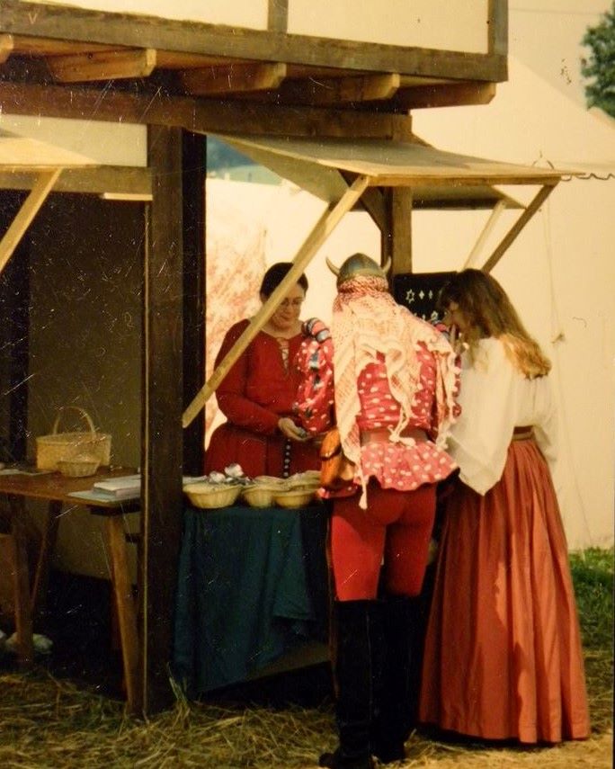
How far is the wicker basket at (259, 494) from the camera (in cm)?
618.4
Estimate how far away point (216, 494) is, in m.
6.117
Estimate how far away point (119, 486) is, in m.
6.230
